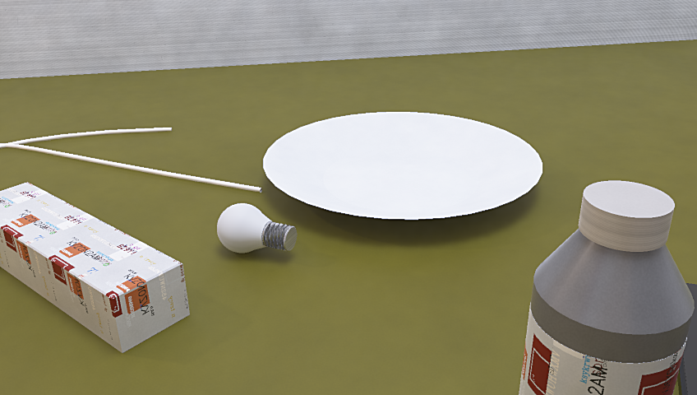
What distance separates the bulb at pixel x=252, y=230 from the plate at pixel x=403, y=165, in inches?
~7.1 inches.

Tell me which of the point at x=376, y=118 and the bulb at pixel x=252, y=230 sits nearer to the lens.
The bulb at pixel x=252, y=230.

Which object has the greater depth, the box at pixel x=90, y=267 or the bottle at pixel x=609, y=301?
The box.

